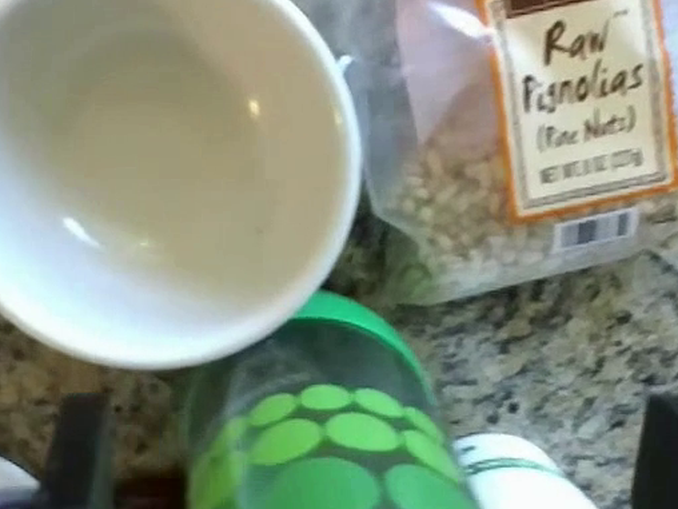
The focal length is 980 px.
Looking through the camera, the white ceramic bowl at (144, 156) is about 35 centimetres away.
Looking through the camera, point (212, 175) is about 35 centimetres away.
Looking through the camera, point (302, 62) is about 30 centimetres away.
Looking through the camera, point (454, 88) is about 33 centimetres away.
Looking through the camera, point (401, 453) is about 25 centimetres away.
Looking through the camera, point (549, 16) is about 33 centimetres away.
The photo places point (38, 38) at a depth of 30 centimetres.
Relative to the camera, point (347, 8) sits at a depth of 31 centimetres.
